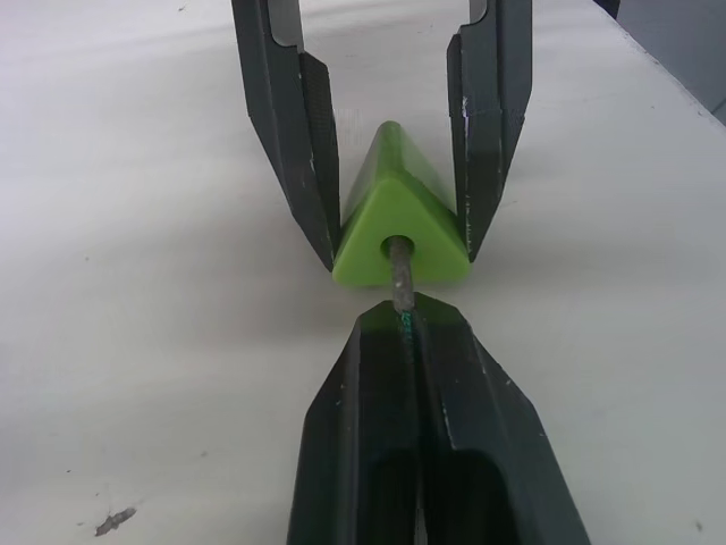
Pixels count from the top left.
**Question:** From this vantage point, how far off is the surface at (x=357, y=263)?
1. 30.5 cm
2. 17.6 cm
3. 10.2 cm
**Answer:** 3

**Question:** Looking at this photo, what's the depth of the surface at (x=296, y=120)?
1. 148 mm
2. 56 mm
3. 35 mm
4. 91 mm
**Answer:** 4

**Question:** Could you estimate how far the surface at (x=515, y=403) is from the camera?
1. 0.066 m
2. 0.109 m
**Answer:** 1

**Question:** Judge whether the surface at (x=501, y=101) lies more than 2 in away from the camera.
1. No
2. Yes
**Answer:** 2

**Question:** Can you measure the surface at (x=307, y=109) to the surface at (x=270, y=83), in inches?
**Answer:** 0.3 in

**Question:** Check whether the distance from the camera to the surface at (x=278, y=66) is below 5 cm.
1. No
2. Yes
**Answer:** 1

